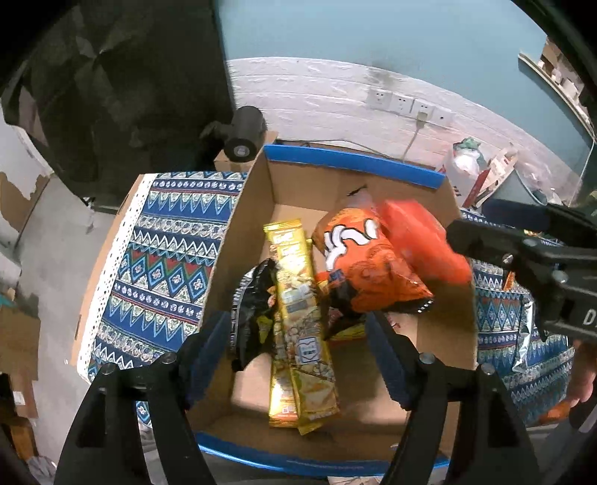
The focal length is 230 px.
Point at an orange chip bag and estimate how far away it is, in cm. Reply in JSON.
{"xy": [369, 277], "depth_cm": 17.2}
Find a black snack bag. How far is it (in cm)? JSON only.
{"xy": [253, 300], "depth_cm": 19.4}
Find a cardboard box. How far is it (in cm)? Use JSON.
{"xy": [280, 191], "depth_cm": 30.9}
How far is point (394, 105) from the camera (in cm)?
64.6
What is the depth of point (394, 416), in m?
0.203
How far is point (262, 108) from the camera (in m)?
0.757
